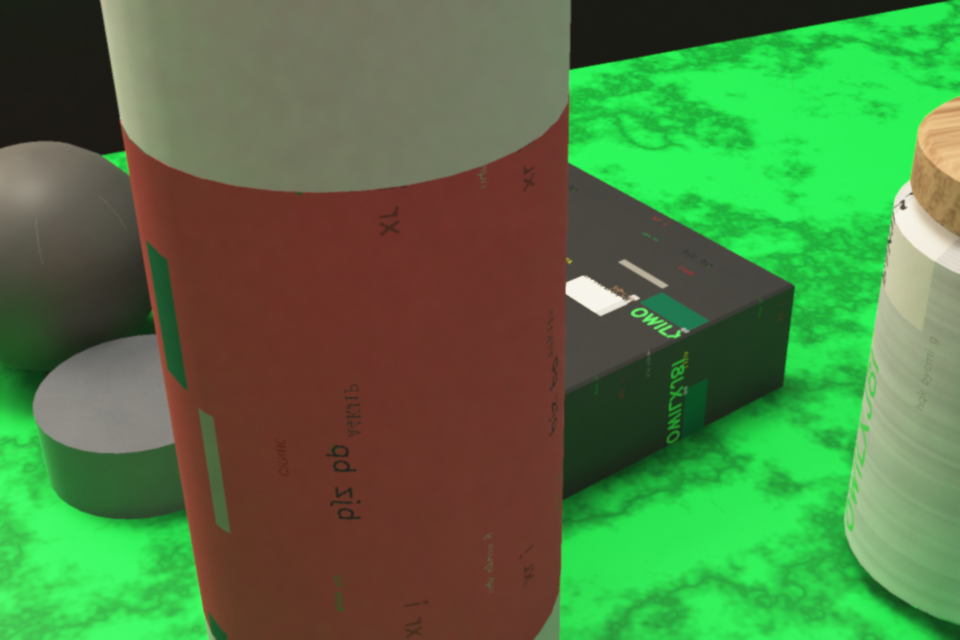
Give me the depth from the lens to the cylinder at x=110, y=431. 374mm
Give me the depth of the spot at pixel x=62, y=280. 397mm
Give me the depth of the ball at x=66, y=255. 397mm
